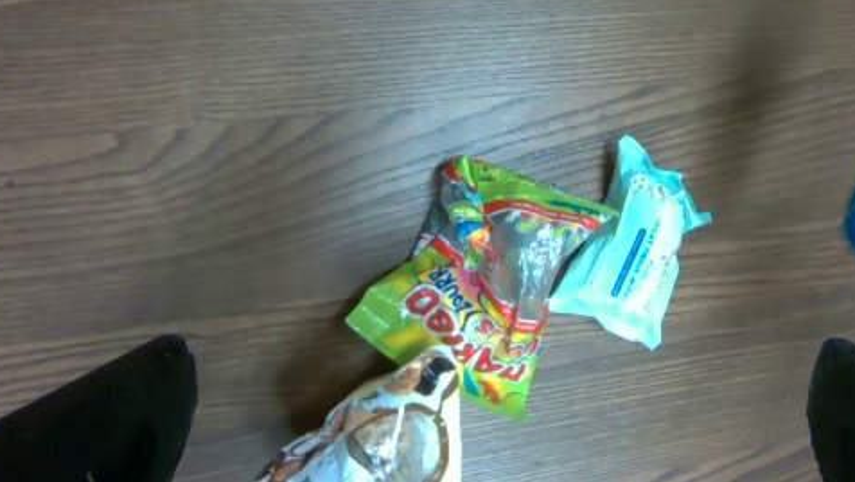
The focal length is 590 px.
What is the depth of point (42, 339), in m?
0.356
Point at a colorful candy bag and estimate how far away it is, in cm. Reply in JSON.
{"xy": [462, 297], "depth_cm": 36.8}
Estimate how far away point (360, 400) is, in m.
0.341
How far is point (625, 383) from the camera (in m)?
0.428
